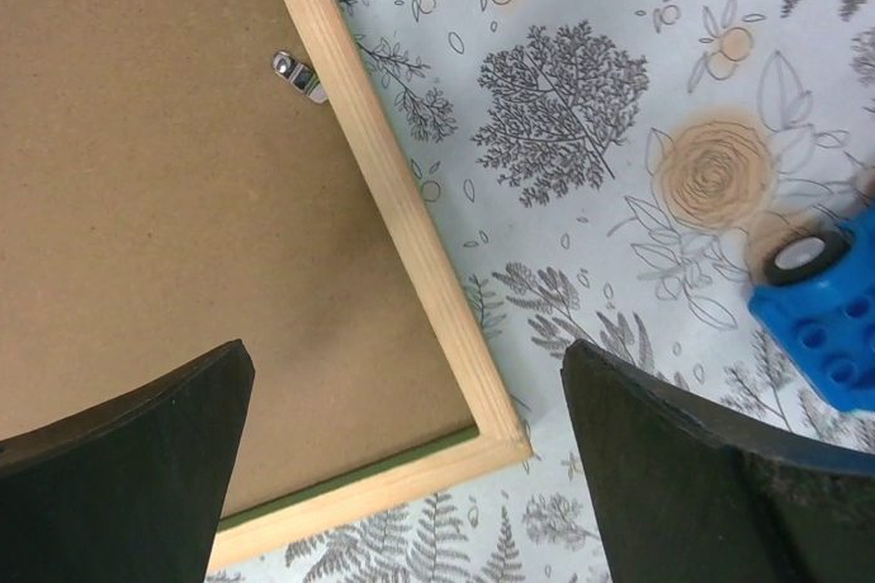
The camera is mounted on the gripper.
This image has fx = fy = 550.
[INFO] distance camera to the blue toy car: 175 millimeters
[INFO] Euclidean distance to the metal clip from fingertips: 105 millimeters
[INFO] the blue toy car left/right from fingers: right by 142 millimeters
